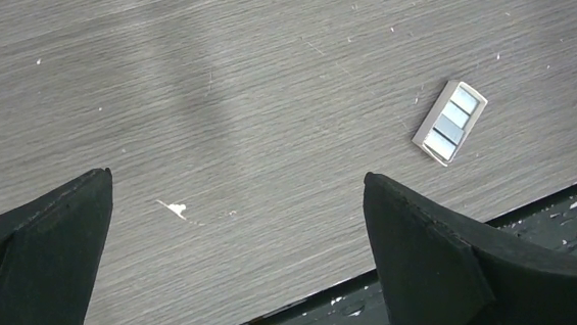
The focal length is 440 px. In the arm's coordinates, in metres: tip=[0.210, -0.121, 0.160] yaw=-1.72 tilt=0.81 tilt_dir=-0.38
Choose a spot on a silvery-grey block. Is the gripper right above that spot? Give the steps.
Silvery-grey block: pixel (449, 123)
Where the gripper would land: (187, 133)
Error right in the picture ≈ 0.192 m
Error up in the picture ≈ 0.004 m
Picture right, in the arm's axes = (cos(yaw), sin(yaw)) = (cos(-1.72), sin(-1.72)) = (-0.149, -0.989)
Picture up, in the arm's axes = (-sin(yaw), cos(yaw)) = (0.989, -0.149)
Move = error right · picture right + error up · picture up = 0.192 · (-0.149, -0.989) + 0.004 · (0.989, -0.149) = (-0.025, -0.190) m
Target = tip + move = (0.210, -0.121) + (-0.025, -0.190) = (0.185, -0.311) m
Distance to move = √((-0.025)² + (-0.190)²) = 0.192 m
Lined up (within 0.02 m)? 0.192 ≥ 0.02, so no
